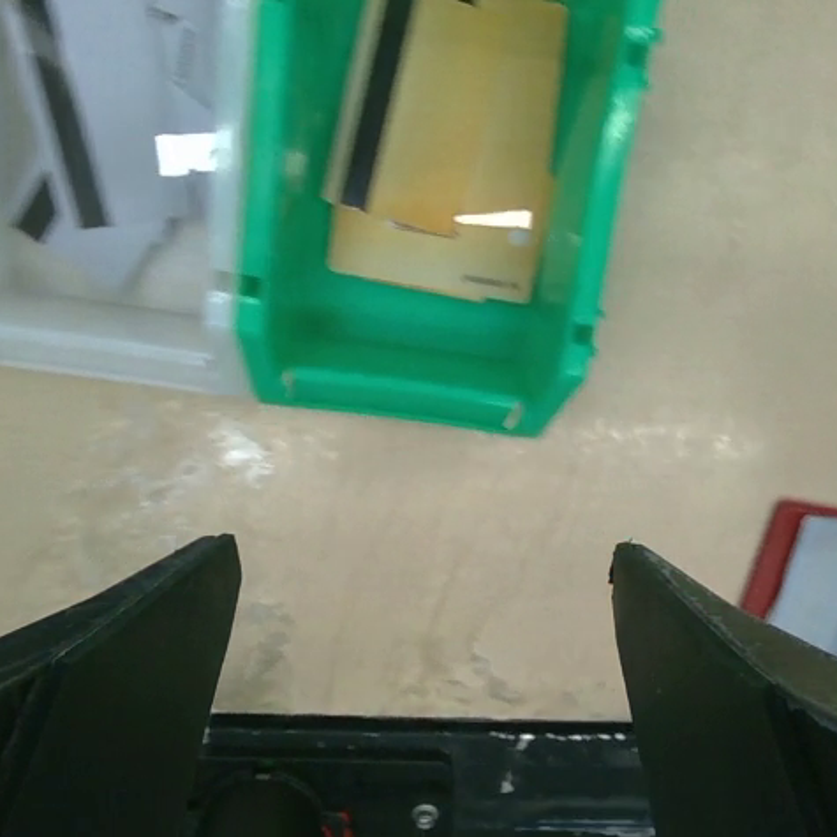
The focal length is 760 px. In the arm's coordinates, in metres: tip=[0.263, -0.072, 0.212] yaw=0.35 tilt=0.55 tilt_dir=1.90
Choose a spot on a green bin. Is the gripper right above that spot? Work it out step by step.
Green bin: pixel (365, 348)
Spot straight below the gripper: (432, 370)
Error right in the image ≈ -0.029 m
Error up in the image ≈ 0.006 m
Image right, in the arm's axes = (cos(yaw), sin(yaw)) = (cos(0.35), sin(0.35)) = (0.939, 0.343)
Image up, in the arm's axes = (-sin(yaw), cos(yaw)) = (-0.343, 0.939)
Move = error right × image right + error up × image up = -0.029 × (0.939, 0.343) + 0.006 × (-0.343, 0.939) = (-0.029, -0.004) m
New position = tip + move = (0.263, -0.072) + (-0.029, -0.004) = (0.234, -0.076) m
Length of the move = √((-0.029)² + (-0.004)²) = 0.029 m
Lined up (within 0.02 m)? 0.029 ≥ 0.02, so no
